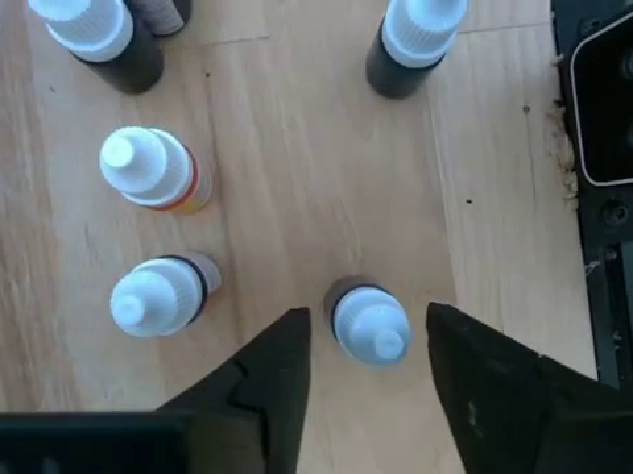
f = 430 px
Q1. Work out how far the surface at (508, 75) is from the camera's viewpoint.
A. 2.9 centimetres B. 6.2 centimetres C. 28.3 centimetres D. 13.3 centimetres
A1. D. 13.3 centimetres

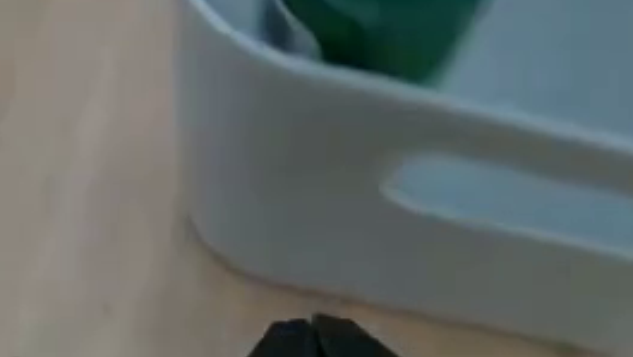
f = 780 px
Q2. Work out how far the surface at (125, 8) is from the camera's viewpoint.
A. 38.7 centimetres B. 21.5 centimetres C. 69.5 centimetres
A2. B. 21.5 centimetres

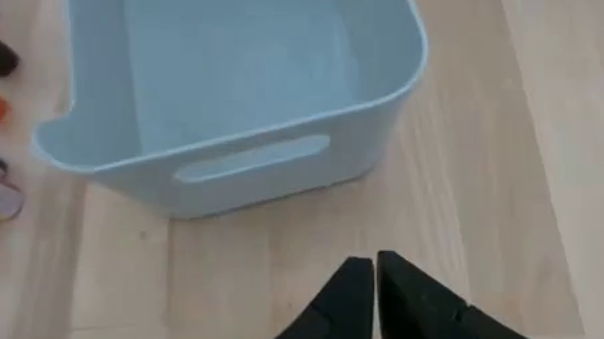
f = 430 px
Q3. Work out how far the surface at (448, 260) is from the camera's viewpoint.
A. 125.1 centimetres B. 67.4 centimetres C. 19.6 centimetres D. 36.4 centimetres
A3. C. 19.6 centimetres

